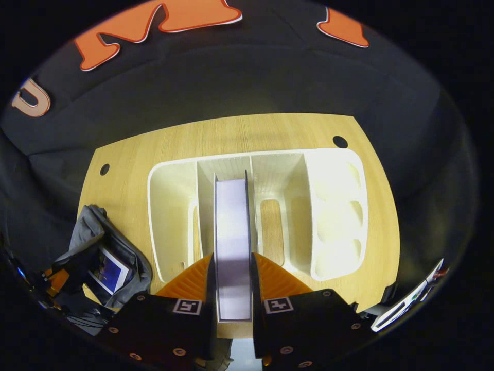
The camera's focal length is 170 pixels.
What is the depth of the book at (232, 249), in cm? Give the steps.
Actual span ≈ 3.3 cm
Edges: (213, 249), (250, 249)
Span in pixels = 250 − 213 = 37 px
Depth = focal length × actual span ÷ span in pixels = 170 × 3.3 ÷ 37 = 15.2 cm
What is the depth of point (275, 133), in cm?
45.5
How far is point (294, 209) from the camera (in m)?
0.31
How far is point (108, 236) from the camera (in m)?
0.41
